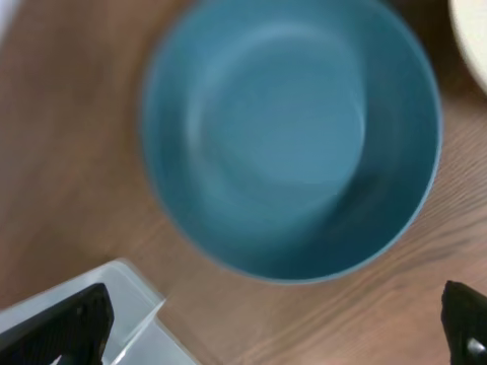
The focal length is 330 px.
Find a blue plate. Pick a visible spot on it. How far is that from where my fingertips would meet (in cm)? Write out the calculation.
Where the fingertips would meet: at (268, 302), depth: about 9.5 cm
Blue plate: at (290, 123), depth: about 25.9 cm
Ahead = object depth - fingertip depth = 25.9 - 9.5 = 16.4 cm
Right of the fingertips: about 1.7 cm
Down from the fingertips: about -8.0 cm
Total distance = sqrt(ahead^2 + right^2 + down^2) = sqrt(16.4^2 + 1.7^2 + (-8.0)^2) = 18.3 cm
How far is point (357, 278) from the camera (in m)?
0.271
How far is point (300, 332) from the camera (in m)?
0.295
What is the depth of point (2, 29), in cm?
31.2
